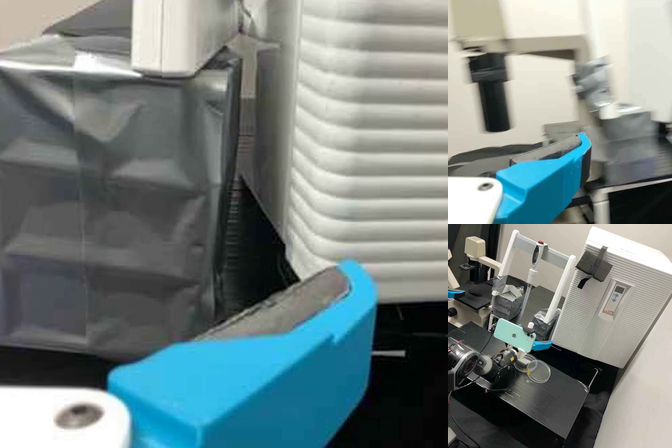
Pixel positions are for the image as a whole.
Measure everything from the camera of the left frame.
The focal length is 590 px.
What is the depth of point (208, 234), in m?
0.212
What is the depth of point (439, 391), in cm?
30.2
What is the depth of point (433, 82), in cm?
17.8
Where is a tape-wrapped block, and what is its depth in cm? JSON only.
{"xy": [101, 201], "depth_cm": 20.8}
